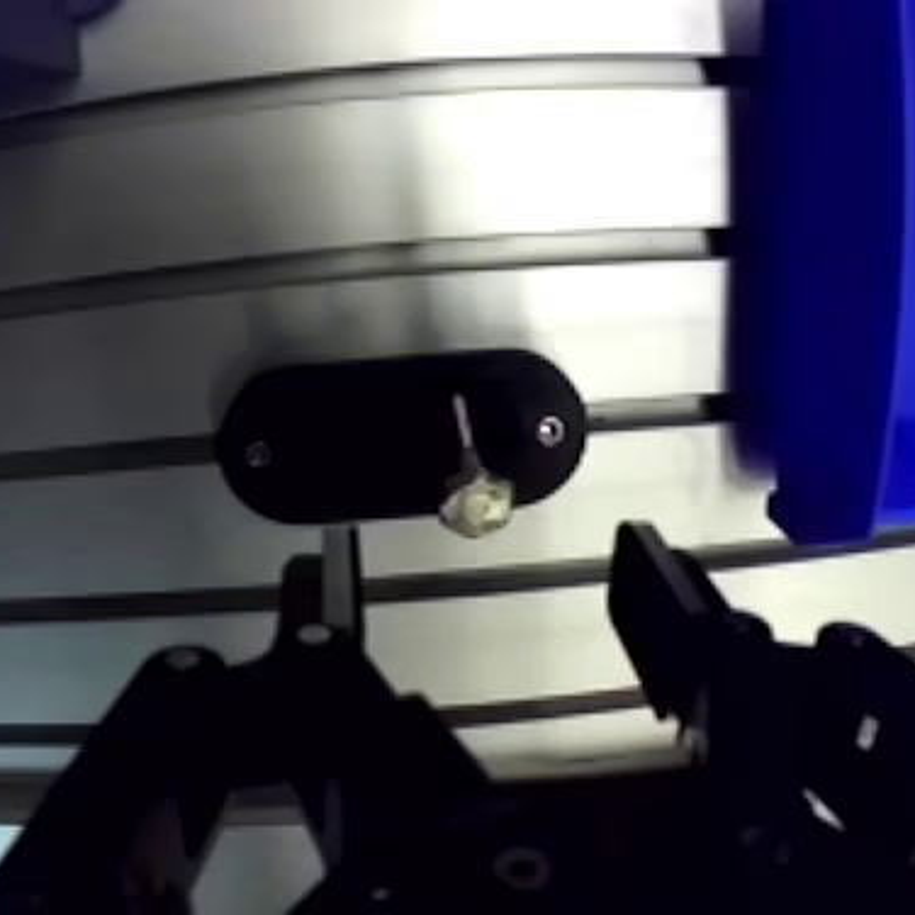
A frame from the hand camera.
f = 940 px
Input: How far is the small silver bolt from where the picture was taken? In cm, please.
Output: 22.0
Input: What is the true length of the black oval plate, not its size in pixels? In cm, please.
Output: 10.4
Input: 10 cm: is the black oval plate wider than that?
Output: no
